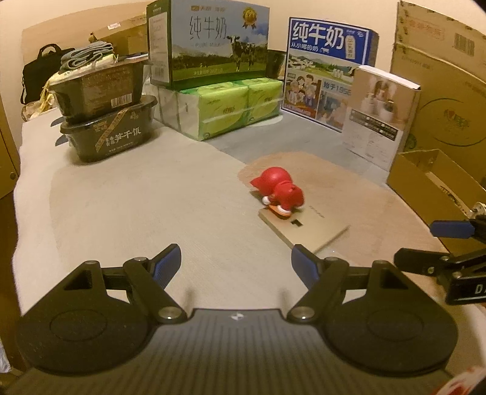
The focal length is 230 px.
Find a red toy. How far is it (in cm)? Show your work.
Location: (277, 188)
Edges: (263, 171), (292, 209)
Apparent span = sqrt((292 - 263)**2 + (209 - 171)**2) = 48 px
Physical span ~ 6.0 cm
Distance = focal length * physical span / apparent span = 230 * 6.0 / 48 = 28.8 cm
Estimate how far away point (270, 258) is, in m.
0.232
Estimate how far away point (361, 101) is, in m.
0.372
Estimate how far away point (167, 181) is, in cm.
33.1
